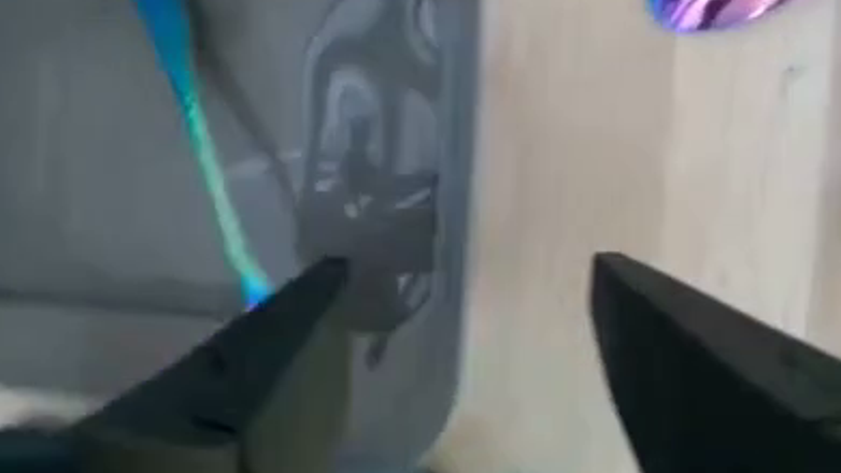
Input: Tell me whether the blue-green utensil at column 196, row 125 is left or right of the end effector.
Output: left
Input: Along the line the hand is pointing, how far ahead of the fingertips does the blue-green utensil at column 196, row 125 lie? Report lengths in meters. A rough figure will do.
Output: 0.13
